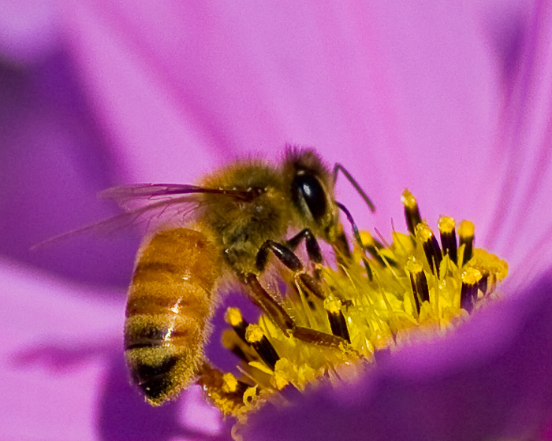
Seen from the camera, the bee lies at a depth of 6cm.
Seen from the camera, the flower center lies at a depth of 6cm.
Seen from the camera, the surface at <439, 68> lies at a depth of 7cm.
